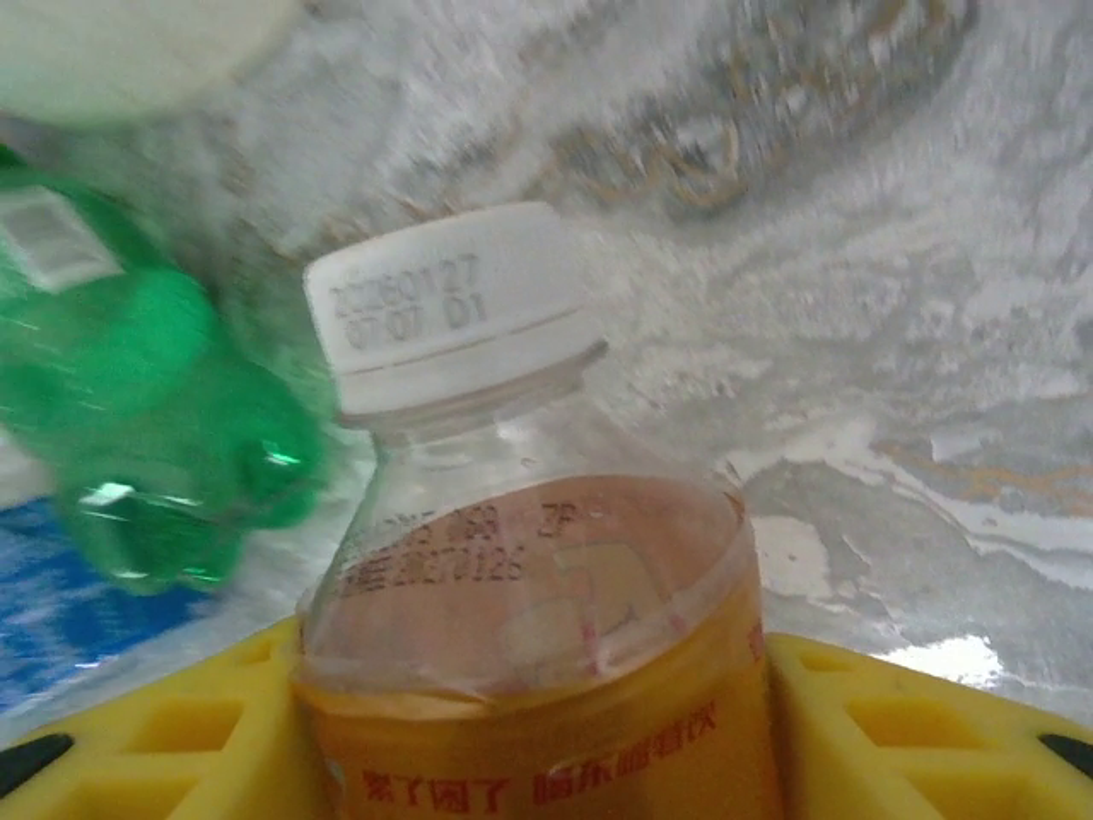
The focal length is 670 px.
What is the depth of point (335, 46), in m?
0.19
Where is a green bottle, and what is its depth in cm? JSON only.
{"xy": [176, 448], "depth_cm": 15.1}
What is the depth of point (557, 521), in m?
0.07
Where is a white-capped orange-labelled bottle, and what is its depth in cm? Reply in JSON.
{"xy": [533, 632], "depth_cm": 6.0}
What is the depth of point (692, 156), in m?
0.16
